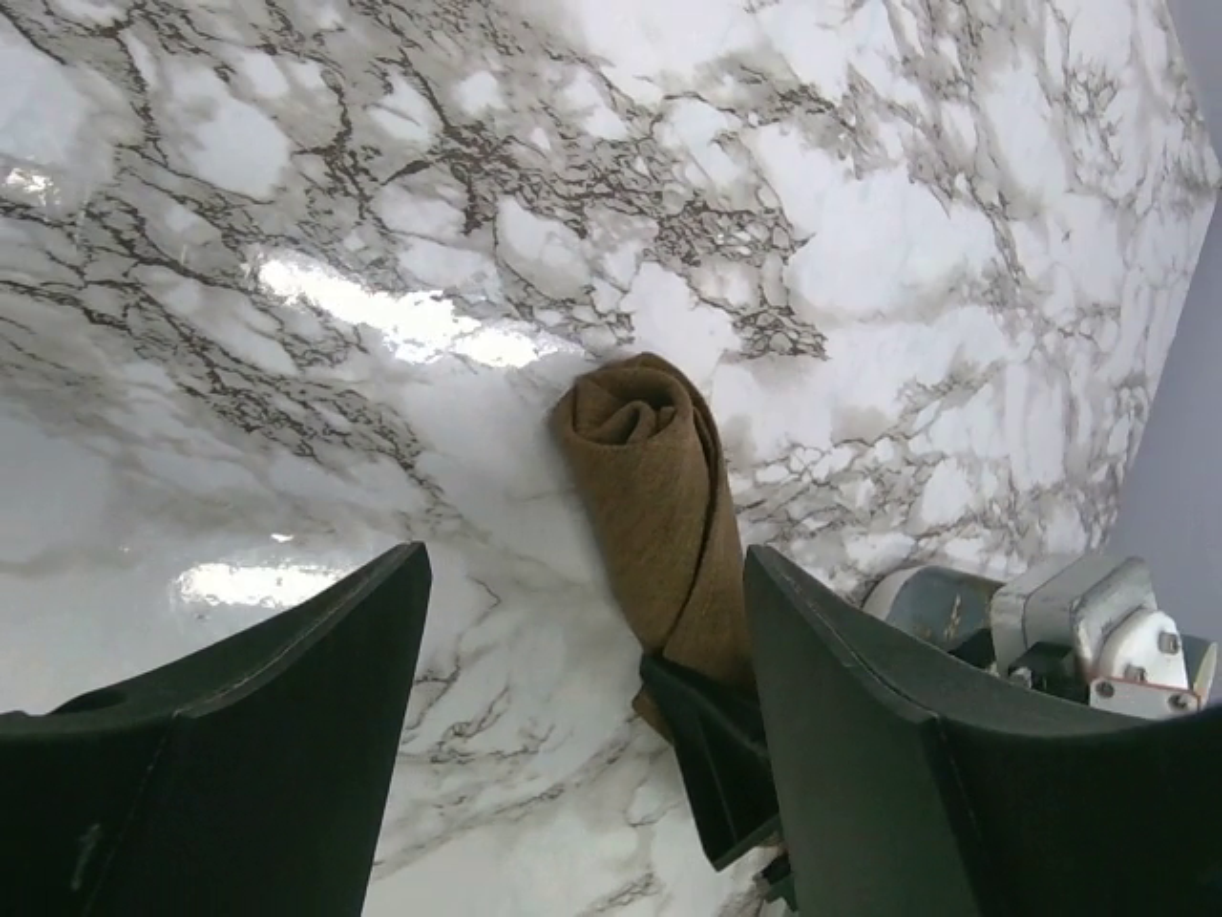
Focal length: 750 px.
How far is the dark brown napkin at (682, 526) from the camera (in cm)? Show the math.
True size: about 4.8 cm
Opposite edges: (604, 556), (731, 508)
Size in the image = sqrt((731 - 604)^2 + (556 - 508)^2) = 136 px
Distance from the camera = focal length * true size / size in the image = 750 * 4.8 / 136 = 26.5 cm
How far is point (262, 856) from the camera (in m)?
0.08
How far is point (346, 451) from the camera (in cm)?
21.0
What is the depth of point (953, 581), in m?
0.48
